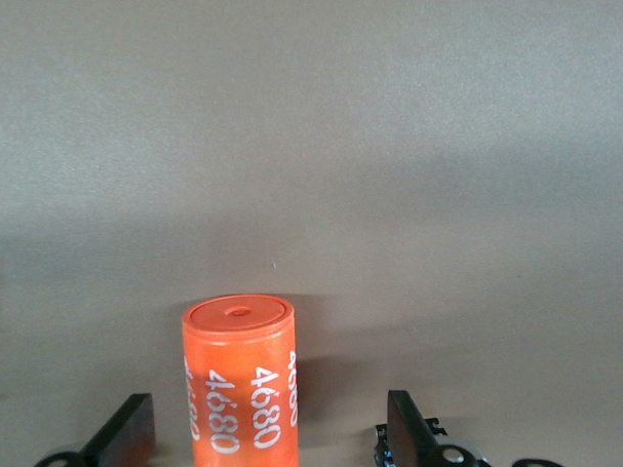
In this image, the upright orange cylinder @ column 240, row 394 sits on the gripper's left.
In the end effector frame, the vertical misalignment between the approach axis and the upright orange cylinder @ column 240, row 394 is 0.8 cm up.
